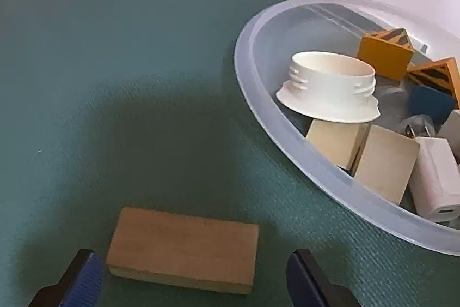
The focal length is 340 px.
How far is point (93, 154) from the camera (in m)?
0.180
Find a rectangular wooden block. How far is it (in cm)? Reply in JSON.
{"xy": [162, 248], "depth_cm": 12.6}
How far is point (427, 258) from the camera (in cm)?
13.5
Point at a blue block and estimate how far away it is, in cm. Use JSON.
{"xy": [425, 100], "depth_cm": 18.4}
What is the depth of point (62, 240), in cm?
14.7
